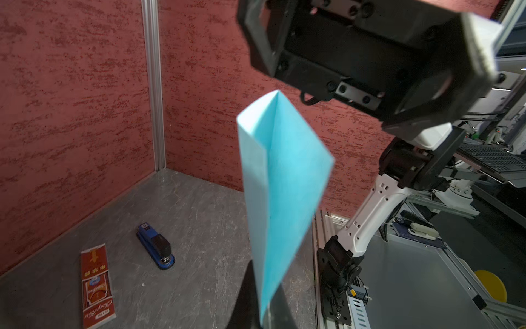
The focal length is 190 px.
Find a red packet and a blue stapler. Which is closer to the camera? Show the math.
Red packet: at (97, 297), depth: about 39.7 cm
Blue stapler: at (157, 246), depth: about 48.4 cm
Depths: 39.7 < 48.4
Closer: red packet
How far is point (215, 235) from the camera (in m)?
0.610
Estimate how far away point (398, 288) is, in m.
0.570
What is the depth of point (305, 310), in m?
0.470
